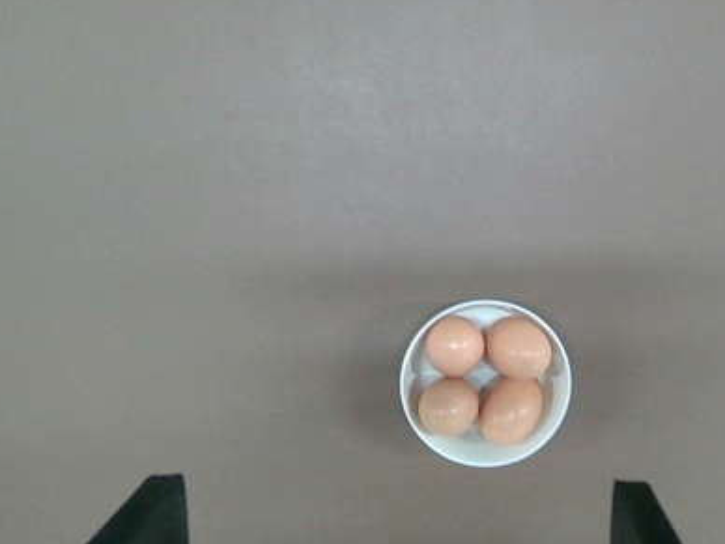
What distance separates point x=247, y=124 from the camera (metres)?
0.541 meters
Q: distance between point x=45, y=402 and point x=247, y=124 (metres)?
0.262 meters
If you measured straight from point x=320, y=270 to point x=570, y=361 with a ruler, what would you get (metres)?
0.201 meters
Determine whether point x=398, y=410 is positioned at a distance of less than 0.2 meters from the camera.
No
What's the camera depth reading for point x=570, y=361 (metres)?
0.540 meters
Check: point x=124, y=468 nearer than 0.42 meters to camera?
No
